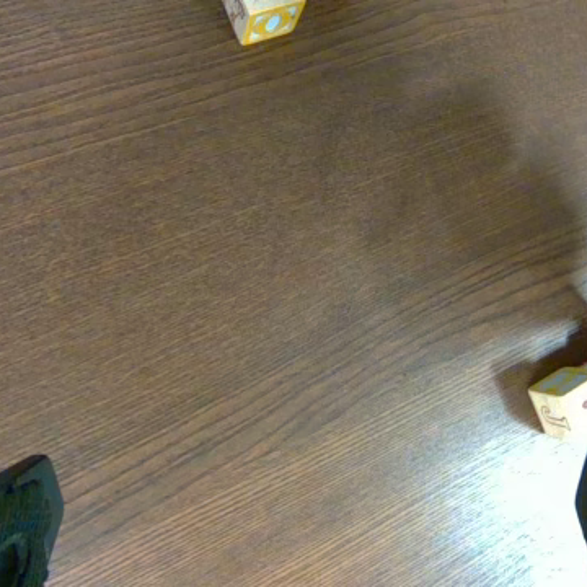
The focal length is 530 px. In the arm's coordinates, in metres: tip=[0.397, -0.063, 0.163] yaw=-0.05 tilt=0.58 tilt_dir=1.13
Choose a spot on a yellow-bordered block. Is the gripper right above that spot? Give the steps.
Yellow-bordered block: pixel (268, 25)
Where the gripper would land: (234, 387)
Error right in the image: about 0.010 m
Error up in the image: about 0.179 m
Image right, in the arm's axes = (cos(yaw), sin(yaw)) = (cos(-0.05), sin(-0.05)) = (0.999, -0.050)
Image up, in the arm's axes = (-sin(yaw), cos(yaw)) = (0.050, 0.999)
Move = error right * image right + error up * image up = 0.010 * (0.999, -0.050) + 0.179 * (0.050, 0.999) = (0.019, 0.178) m
Target = tip + move = (0.397, -0.063) + (0.019, 0.178) = (0.416, 0.115) m
Length of the move = sqrt(0.019^2 + 0.178^2) = 0.179 m
Lined up (within 0.02 m)? 0.179 >= 0.02, so no
